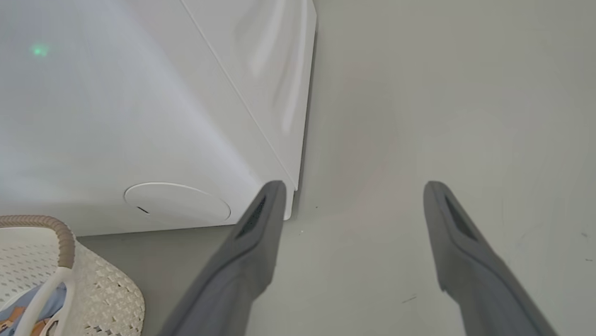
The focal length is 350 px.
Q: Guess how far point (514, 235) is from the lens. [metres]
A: 0.321m.
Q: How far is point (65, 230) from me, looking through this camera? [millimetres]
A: 338mm.
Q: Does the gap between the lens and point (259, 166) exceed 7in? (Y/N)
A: Y.
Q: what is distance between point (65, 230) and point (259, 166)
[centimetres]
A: 18.2cm.
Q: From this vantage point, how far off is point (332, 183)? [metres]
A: 0.424m.
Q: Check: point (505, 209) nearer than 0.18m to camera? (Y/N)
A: N.
